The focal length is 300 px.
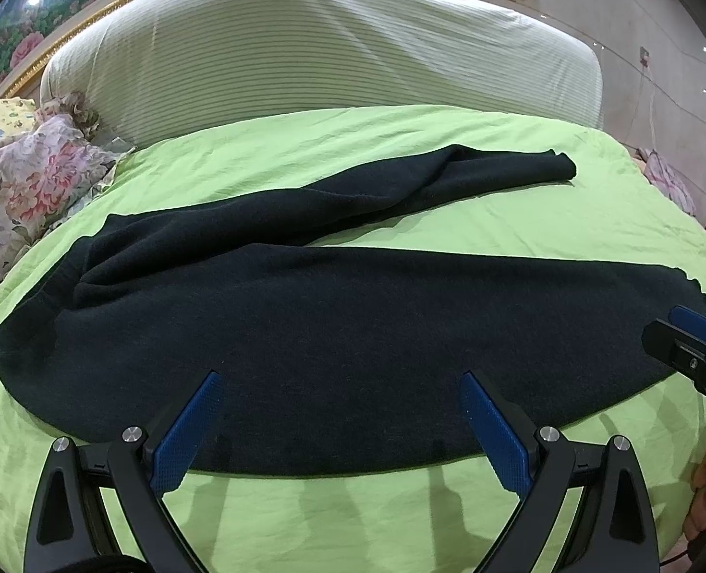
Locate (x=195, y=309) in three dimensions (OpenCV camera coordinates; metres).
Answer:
(-0.115, 0.017, 0.196)

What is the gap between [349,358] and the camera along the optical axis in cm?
17.6

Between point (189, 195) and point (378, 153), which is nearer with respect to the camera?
point (189, 195)

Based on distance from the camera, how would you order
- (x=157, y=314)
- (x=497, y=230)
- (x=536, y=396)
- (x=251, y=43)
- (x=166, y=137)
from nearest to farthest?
1. (x=536, y=396)
2. (x=157, y=314)
3. (x=497, y=230)
4. (x=251, y=43)
5. (x=166, y=137)

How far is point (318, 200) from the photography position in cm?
23.6

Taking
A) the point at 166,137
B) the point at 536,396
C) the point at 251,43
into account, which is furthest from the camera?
the point at 166,137

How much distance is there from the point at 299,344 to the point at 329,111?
1.635ft

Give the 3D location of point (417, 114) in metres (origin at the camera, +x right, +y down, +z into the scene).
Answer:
(0.129, -0.334, 0.498)

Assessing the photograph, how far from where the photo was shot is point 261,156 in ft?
1.344

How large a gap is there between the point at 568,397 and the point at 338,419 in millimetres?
151

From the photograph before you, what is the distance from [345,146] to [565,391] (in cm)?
41.8

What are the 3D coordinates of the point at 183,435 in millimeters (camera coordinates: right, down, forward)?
(-52, 46, 73)

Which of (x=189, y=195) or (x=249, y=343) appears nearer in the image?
(x=249, y=343)

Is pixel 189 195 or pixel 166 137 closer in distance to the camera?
pixel 189 195

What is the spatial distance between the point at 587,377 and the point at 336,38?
0.628 meters

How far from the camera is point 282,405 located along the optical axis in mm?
157

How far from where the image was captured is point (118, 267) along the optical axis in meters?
0.210

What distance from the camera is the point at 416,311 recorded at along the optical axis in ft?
0.643

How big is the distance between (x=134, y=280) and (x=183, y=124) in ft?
1.503

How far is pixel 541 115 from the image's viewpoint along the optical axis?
1.813ft

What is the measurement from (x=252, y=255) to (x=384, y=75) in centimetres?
49.5

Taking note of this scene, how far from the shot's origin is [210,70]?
16.43 inches

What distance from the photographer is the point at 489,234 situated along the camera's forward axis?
25.9 cm
